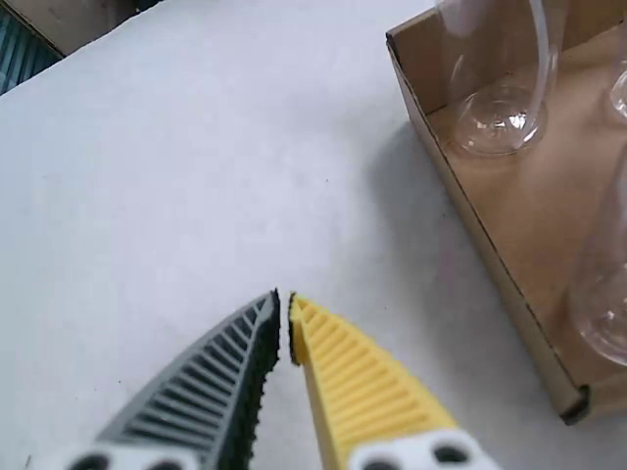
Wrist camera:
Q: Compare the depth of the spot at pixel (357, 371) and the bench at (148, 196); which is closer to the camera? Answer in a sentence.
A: That's the spot at pixel (357, 371).
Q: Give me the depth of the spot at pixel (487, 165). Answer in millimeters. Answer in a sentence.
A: It's 207 millimetres away.
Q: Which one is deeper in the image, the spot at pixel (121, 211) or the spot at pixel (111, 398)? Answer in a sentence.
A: The spot at pixel (121, 211) is further.
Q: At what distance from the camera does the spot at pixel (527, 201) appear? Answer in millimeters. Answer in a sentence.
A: The depth is 195 millimetres.
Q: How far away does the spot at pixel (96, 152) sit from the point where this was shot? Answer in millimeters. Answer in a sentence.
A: That's 301 millimetres.
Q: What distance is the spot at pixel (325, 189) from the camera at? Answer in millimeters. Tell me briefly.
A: Close to 233 millimetres.
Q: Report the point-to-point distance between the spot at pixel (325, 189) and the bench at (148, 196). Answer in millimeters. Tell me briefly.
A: Around 111 millimetres, point to point.
